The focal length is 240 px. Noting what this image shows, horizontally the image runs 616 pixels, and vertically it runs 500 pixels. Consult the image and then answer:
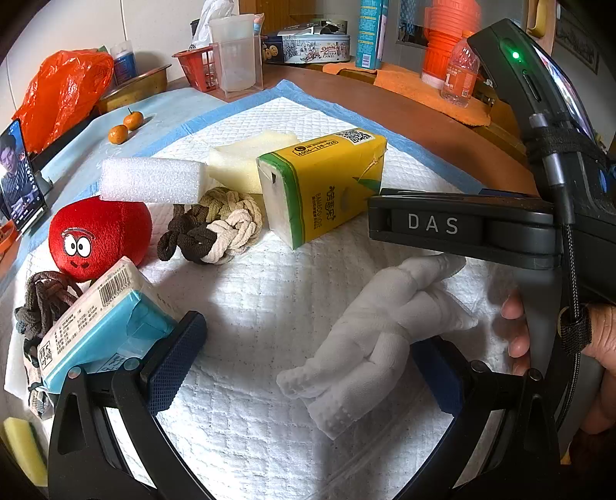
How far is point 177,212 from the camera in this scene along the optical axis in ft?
0.416

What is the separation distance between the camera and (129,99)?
296mm

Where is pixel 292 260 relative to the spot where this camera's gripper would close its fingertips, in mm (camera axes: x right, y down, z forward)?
(-7, -29, 3)

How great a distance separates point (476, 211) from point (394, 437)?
101 millimetres

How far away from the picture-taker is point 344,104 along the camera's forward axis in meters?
0.281

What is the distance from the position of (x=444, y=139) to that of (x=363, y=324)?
10.94 inches

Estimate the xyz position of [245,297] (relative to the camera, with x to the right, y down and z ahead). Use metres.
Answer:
(-0.031, 0.025, 0.120)

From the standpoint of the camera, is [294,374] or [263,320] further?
[263,320]

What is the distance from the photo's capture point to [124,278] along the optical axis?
0.225 ft

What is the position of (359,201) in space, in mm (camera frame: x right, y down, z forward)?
(33, -30, 140)

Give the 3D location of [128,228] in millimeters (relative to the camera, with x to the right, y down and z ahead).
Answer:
(-92, -12, 98)

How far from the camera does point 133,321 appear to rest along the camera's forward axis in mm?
67

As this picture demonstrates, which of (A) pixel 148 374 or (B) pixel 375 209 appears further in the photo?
(B) pixel 375 209

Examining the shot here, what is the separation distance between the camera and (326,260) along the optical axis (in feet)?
0.440

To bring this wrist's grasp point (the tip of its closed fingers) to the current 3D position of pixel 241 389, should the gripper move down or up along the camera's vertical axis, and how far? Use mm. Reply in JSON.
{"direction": "down", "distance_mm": 29}

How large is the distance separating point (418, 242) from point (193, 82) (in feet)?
1.727

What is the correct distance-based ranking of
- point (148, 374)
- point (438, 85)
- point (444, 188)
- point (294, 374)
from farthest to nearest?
point (438, 85) > point (444, 188) > point (294, 374) > point (148, 374)

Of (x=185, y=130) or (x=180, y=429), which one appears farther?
(x=185, y=130)

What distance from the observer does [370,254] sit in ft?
0.448

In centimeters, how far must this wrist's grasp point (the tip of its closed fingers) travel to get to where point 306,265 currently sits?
2.7

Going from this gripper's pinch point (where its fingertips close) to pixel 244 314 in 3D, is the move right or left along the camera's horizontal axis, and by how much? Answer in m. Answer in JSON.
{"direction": "left", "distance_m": 0.031}

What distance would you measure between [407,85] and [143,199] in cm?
49.6

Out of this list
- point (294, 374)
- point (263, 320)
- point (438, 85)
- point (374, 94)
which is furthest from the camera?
point (438, 85)

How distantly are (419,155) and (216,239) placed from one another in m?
0.203

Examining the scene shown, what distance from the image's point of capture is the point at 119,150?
0.785 ft

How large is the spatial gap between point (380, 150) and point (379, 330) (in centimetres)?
9.9

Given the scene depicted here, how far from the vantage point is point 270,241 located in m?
0.142
